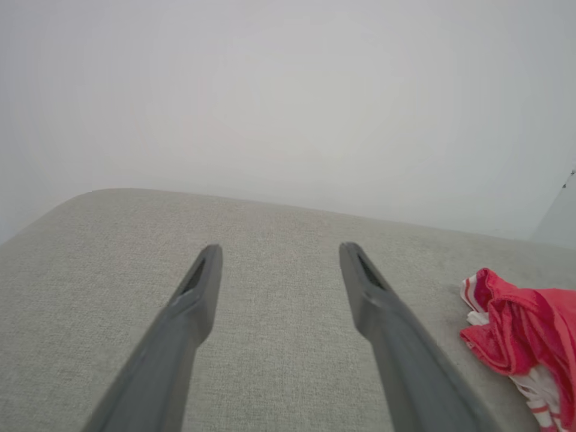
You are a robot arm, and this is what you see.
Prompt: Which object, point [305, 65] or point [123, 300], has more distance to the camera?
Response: Point [305, 65] sits farther back.

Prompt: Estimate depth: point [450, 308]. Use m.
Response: Roughly 0.318m.

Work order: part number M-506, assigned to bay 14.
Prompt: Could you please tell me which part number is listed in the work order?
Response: The part number listed is M-506.

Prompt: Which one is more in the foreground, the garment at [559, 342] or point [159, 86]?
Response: The garment at [559, 342] is the nearer one.

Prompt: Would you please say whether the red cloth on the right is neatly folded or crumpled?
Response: Crumpled

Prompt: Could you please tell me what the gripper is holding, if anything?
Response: Nothing

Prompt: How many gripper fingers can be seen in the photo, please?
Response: Two

